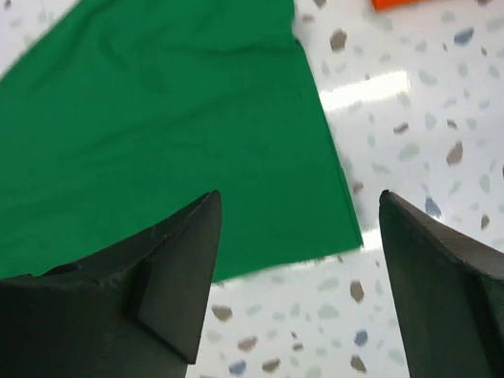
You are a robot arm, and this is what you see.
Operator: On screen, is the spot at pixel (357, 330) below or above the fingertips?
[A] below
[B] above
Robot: A
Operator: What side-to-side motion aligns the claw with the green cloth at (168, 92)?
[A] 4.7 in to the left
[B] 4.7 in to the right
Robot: A
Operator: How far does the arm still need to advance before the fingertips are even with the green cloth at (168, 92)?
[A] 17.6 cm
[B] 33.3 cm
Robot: A
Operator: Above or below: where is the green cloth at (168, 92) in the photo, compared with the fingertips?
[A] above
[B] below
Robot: A
